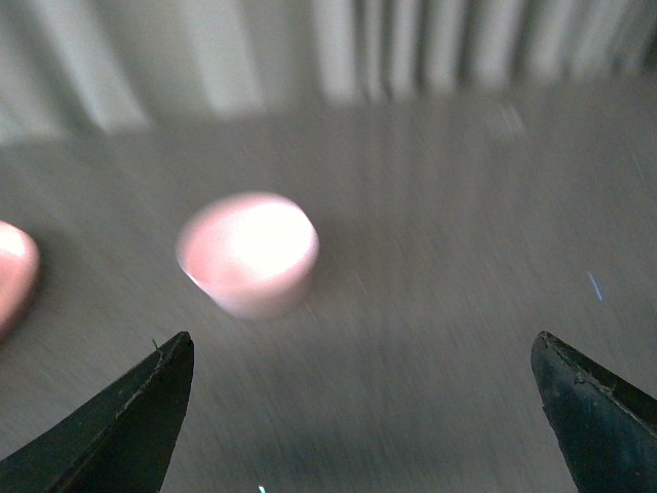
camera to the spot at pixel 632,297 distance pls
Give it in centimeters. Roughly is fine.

41 cm.

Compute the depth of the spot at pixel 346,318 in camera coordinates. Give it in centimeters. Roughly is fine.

The camera is 40 cm from the spot at pixel 346,318.

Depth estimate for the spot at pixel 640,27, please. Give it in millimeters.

Looks like 598 mm.

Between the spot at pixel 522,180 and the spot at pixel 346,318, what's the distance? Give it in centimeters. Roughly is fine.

~35 cm

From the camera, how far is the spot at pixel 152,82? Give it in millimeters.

About 646 mm from the camera.

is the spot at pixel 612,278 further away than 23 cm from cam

Yes

